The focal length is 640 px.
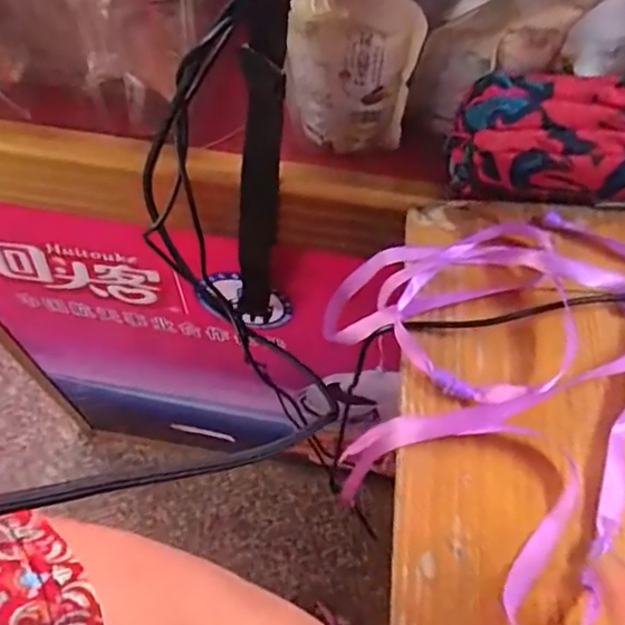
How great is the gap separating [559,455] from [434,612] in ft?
0.292

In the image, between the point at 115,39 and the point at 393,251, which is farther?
the point at 115,39

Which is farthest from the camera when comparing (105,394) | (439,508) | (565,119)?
(105,394)

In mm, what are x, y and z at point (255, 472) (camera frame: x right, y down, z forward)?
(-94, 262, 1034)

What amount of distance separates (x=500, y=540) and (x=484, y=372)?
0.263 ft

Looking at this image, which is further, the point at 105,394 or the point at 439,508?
the point at 105,394

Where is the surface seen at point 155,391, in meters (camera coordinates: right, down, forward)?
(-0.209, 0.105, 0.845)

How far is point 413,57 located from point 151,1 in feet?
0.518

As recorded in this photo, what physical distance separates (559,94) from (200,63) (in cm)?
18.0

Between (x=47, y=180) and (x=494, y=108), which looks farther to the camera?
(x=47, y=180)

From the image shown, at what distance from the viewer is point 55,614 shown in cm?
18.5

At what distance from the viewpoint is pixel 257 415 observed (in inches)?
32.72

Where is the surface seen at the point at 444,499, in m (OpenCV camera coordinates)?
(0.059, 0.084, 0.283)

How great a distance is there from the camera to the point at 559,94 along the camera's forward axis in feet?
1.058

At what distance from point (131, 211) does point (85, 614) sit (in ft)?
1.036

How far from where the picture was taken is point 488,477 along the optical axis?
0.938ft

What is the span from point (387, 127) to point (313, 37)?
0.264 ft

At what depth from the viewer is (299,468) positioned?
1.032 m

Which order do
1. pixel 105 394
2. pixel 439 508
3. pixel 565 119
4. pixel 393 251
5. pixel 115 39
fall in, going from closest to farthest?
pixel 439 508, pixel 565 119, pixel 393 251, pixel 115 39, pixel 105 394

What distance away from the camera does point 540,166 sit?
32.9 cm

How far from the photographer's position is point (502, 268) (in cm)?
34.0

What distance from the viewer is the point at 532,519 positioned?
276 mm

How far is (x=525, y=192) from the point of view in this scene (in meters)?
0.350
